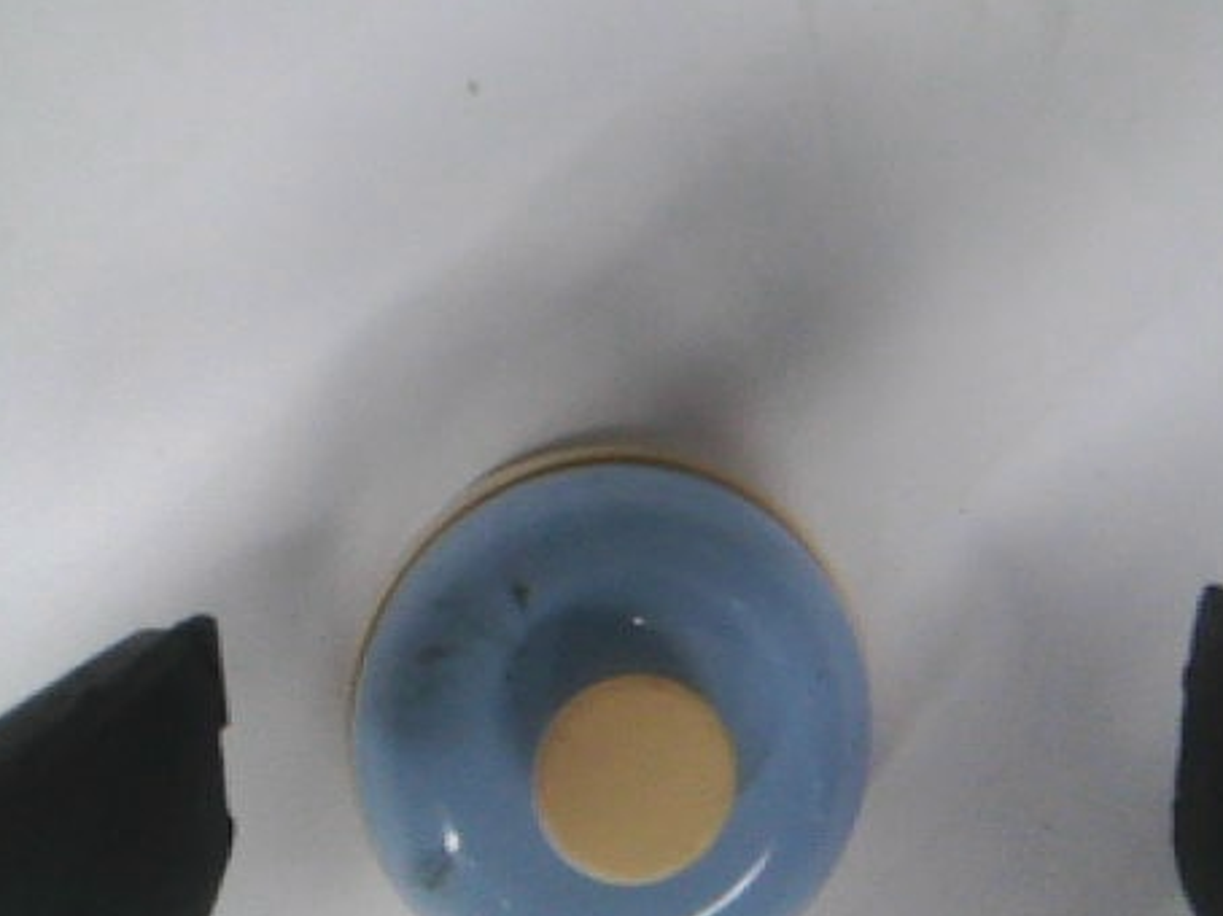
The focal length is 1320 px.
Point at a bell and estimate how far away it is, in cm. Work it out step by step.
Pixel: (615, 755)
Opposite edges: (356, 724), (866, 724)
Size in the image = 866 - 356 = 510 px
Real size ≈ 5.4 cm
Distance = focal length · real size / size in the image = 1320 · 5.4 / 510 = 14.0 cm
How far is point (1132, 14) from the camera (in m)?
0.179
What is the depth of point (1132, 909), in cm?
17.7
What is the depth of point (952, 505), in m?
0.175
